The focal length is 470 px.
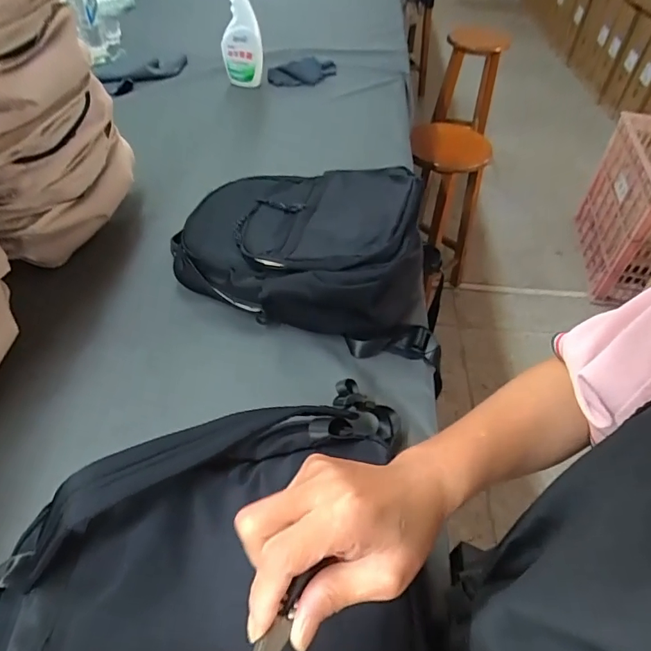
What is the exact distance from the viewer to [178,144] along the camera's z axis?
4.776ft

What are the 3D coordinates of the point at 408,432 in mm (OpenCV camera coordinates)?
(99, 127, 560)

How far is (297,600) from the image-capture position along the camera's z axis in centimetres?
22.5

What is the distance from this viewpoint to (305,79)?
124.5 centimetres

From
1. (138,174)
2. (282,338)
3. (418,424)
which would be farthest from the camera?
(138,174)

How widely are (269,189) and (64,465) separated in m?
0.512

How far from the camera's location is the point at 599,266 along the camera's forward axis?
75.55 inches

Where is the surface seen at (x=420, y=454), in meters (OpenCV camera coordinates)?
(0.058, 0.079, 0.287)

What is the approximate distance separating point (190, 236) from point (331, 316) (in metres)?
0.261

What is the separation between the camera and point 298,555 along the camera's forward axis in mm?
207

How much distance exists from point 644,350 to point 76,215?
76.6 centimetres

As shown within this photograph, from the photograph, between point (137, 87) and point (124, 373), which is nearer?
point (124, 373)

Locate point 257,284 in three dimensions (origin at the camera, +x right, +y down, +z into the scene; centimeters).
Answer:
(-9.1, -5.5, 63.2)

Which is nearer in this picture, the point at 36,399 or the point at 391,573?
the point at 391,573

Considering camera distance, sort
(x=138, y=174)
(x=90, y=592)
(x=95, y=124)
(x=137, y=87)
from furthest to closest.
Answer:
(x=138, y=174)
(x=137, y=87)
(x=95, y=124)
(x=90, y=592)

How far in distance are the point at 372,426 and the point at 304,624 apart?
360 mm

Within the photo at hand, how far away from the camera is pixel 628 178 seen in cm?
183.5

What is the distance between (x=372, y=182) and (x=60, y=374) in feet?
1.705

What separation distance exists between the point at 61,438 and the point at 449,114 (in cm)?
217.7

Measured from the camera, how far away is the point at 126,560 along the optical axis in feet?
1.344

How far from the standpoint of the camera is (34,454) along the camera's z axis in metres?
0.580

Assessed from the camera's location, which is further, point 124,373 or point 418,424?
point 124,373

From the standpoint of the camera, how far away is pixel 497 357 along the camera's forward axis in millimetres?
1662
